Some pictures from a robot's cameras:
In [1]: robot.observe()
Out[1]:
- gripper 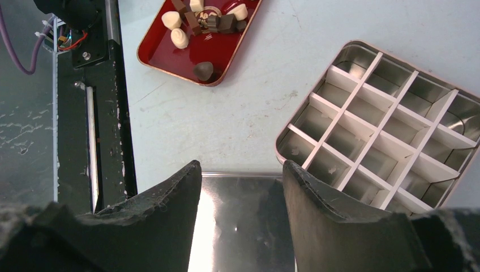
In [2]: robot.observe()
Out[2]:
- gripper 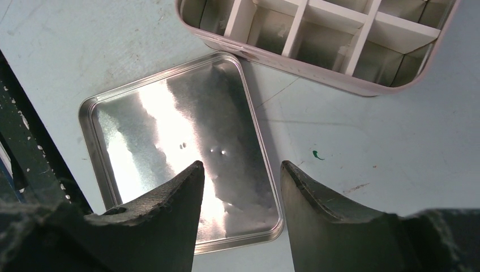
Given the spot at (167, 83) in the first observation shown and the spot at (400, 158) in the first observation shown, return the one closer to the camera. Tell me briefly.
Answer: The nearer one is the spot at (400, 158) in the first observation shown.
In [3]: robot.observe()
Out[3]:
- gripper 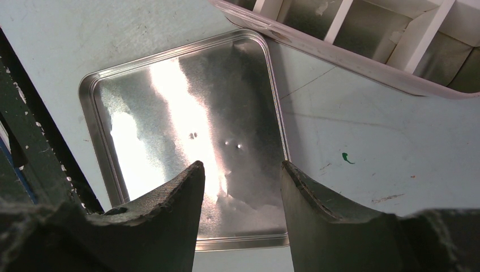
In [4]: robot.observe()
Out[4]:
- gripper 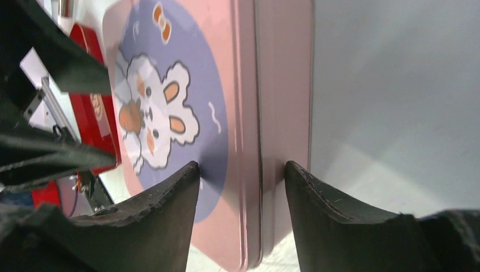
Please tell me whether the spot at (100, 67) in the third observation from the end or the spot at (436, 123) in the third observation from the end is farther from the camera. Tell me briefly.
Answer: The spot at (100, 67) in the third observation from the end is farther.
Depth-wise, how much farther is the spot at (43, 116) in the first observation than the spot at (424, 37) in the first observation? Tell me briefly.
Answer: Approximately 8.7 cm.
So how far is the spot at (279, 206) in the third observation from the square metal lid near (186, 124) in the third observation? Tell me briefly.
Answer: About 11.2 cm.
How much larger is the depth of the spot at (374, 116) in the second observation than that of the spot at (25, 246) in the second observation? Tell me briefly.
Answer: Around 18.3 cm, I think.
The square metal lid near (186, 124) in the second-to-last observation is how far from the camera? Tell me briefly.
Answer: 22.4 cm.
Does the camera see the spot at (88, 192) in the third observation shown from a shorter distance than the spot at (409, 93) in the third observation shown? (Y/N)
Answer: N
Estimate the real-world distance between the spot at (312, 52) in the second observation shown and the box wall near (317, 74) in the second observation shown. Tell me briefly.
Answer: The distance is about 4.5 cm.
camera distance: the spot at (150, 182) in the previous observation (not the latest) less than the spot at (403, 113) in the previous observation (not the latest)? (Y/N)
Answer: N
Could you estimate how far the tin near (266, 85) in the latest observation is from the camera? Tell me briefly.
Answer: It's about 12.4 cm away.
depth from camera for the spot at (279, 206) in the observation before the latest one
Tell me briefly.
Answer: That's 21.9 cm.
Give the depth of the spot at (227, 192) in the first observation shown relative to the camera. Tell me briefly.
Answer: Roughly 34.6 cm from the viewpoint.
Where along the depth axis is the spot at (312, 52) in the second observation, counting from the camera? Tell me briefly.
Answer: Roughly 21.6 cm.
